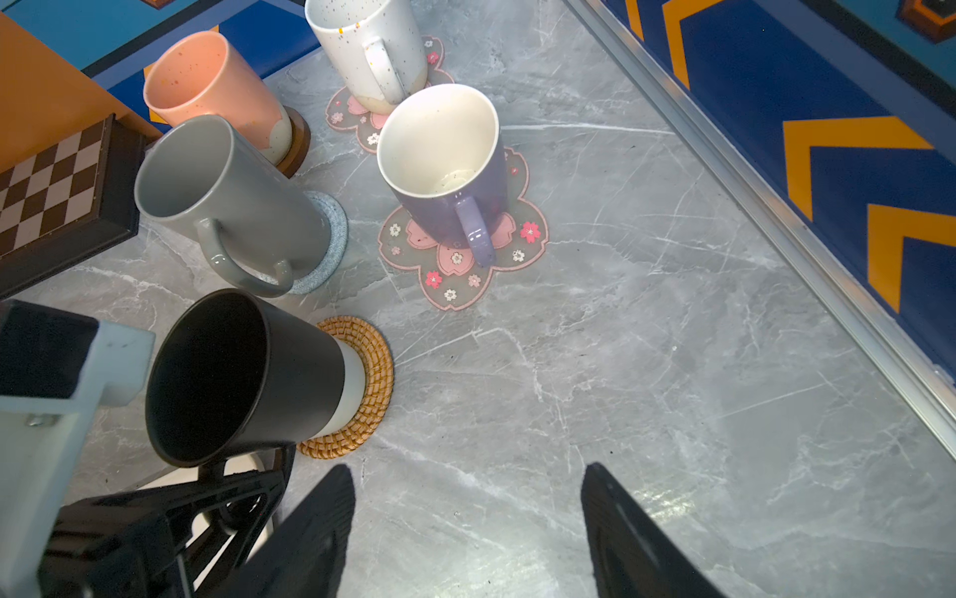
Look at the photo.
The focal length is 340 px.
(1) Looking at the image, how far left or right of the fingertips is the woven rattan coaster at (379, 371)? Round it. Write numbers in words.
Solution: left by three inches
(2) Gripper needs to go left or right to reach the grey cup at (222, 202)?
Solution: left
(3) For the fingertips, which is closer: the flower coaster at (454, 269) or the dark wooden coaster at (298, 145)?
Solution: the flower coaster
(4) How far do the fingertips need to slide left or right to match up with the light-blue coaster at (335, 244)? Round it. Write numbers in words.
Solution: left by five inches
(5) Please say distance from gripper finger tip until the speckled cream cup at (367, 46). Round it. Write numbers in words.
Solution: thirteen inches
(6) does the gripper need to shift left to line up with the lavender cup at (444, 166)
Write 1 for yes and 0 for no.
Solution: 1
(7) In this picture, how far from the camera is the woven rattan coaster at (379, 371)? Round it. Write numbers in words.
Solution: eleven inches
(8) End effector frame, image vertical: up or down toward the grey cup at (222, 202)?
Solution: up
